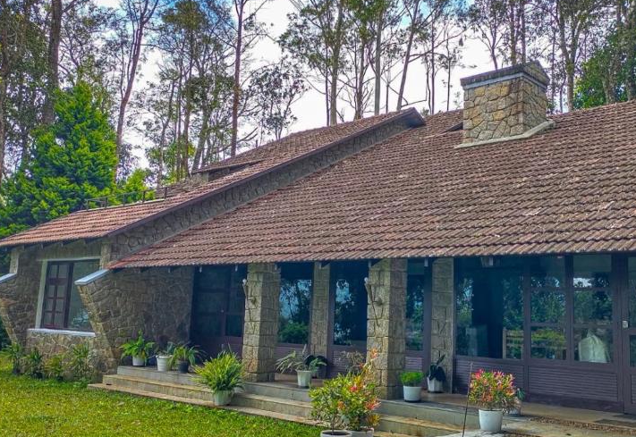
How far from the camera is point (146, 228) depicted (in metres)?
15.7

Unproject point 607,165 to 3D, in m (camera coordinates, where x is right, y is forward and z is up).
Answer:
(4.55, 10.11, 0.83)

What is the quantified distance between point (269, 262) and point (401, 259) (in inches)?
95.2

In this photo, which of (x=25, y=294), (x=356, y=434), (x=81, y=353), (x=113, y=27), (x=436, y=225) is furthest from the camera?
(x=113, y=27)

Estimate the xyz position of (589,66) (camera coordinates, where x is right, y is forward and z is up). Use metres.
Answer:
(10.19, 24.00, 5.70)

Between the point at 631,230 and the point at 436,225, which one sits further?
the point at 436,225

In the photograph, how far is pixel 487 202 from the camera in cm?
1052

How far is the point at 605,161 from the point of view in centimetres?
1034

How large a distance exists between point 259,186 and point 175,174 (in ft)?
72.3

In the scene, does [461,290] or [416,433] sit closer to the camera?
[416,433]

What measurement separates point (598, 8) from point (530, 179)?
55.9ft

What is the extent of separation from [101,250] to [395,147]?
7.29 m

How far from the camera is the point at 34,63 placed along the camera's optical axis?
89.9ft

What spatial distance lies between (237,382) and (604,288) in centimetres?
628

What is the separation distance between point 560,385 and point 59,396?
9.10m

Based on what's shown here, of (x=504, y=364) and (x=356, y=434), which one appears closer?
(x=356, y=434)

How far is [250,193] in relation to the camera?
1656 centimetres

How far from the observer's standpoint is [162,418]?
10661 mm

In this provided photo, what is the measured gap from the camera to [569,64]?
25805 millimetres

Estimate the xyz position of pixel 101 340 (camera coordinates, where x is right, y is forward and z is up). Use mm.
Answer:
(-4665, 15034, -2641)

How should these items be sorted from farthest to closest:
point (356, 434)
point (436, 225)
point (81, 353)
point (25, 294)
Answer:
point (25, 294) > point (81, 353) > point (436, 225) > point (356, 434)

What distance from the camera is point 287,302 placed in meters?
14.4

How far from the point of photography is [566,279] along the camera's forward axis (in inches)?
381
